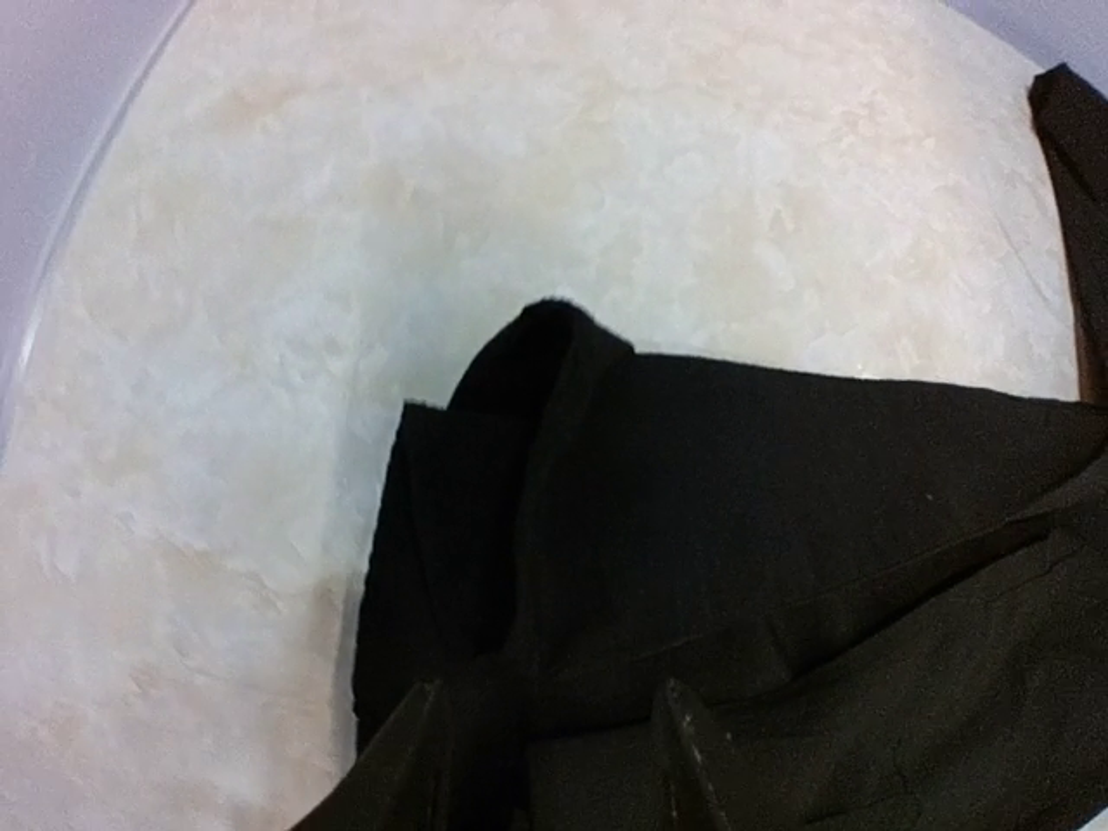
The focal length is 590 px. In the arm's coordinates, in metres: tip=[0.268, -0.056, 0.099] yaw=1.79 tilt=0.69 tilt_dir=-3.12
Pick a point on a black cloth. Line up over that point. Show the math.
Black cloth: at (859, 563)
Going straight down, the gripper lands at: (503, 635)
Offset right in the picture ≈ 0.133 m
Offset up in the picture ≈ 0.019 m
Picture right, in the arm's axes = (cos(yaw), sin(yaw)) = (cos(1.79), sin(1.79)) = (-0.217, 0.976)
Picture up, in the arm's axes = (-sin(yaw), cos(yaw)) = (-0.976, -0.217)
Move = offset right × picture right + offset up × picture up = 0.133 × (-0.217, 0.976) + 0.019 × (-0.976, -0.217) = (-0.047, 0.126) m
Target = tip + move = (0.268, -0.056) + (-0.047, 0.126) = (0.221, 0.070) m
Distance to move = √((-0.047)² + 0.126²) = 0.134 m
Lined up already (within 0.02 m)? 0.134 ≥ 0.02, so no
